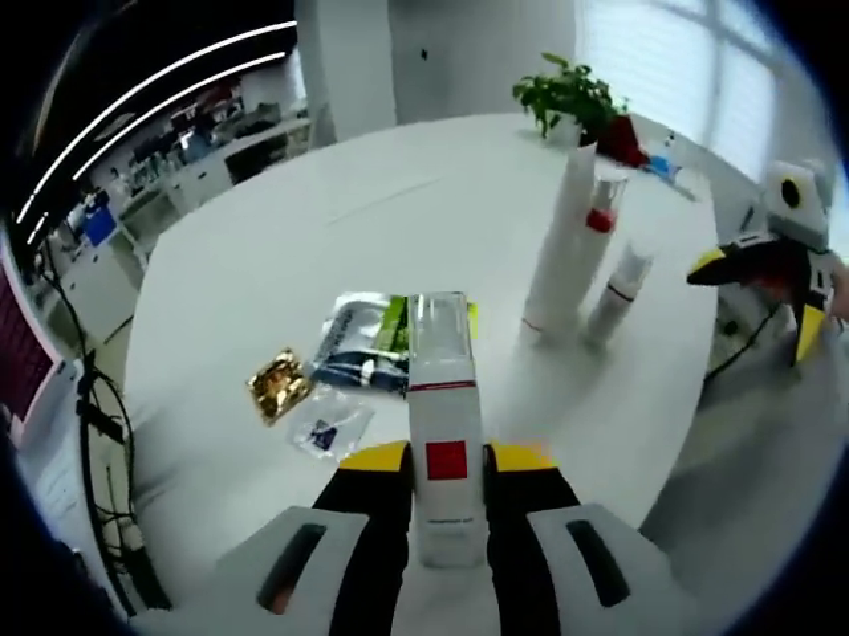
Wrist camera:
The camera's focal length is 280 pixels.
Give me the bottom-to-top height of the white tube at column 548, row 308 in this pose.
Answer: 18.4cm
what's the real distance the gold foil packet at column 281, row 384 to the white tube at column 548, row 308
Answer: 26.1cm
